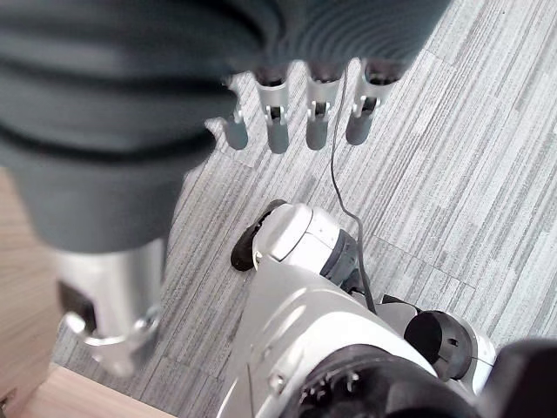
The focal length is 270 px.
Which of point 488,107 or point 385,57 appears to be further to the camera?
point 488,107

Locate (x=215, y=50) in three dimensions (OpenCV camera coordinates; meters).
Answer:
(-0.010, -0.033, 0.053)

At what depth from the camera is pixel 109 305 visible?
3.01 inches

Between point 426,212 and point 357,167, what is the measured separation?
18.2 centimetres

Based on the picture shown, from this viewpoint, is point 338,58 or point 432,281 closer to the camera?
point 338,58

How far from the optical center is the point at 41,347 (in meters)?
0.46

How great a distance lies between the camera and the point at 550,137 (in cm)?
60.2

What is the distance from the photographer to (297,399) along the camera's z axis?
99 millimetres

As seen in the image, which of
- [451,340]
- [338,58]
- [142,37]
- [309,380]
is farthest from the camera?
[451,340]

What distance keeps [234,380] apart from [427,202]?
0.60m

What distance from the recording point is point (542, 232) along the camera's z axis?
2.011 ft

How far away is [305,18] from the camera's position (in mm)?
63

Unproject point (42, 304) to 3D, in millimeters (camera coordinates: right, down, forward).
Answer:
(-354, 129, 439)

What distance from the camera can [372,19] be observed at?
0.07m

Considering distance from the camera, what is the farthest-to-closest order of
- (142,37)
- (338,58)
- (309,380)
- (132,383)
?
(132,383)
(309,380)
(338,58)
(142,37)

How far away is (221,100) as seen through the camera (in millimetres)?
61

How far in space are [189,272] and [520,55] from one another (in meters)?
0.86

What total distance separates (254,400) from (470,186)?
0.68 m

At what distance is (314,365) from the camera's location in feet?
0.35

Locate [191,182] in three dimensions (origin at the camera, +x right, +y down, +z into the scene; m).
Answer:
(-0.148, -0.081, 0.551)

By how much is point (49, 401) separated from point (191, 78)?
0.65 metres

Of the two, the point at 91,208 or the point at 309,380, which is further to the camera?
the point at 309,380

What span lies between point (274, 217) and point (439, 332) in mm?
219
